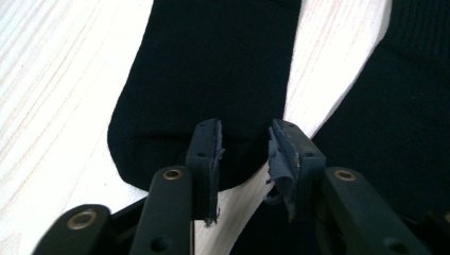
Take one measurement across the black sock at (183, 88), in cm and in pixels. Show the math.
True size ≈ 8.5 cm
Opposite edges: (127, 79), (283, 104)
Size in the image = √((283 - 127)² + (104 - 79)²) = 158 px
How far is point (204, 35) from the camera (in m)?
0.116
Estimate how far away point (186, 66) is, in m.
0.110
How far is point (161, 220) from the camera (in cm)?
5.1
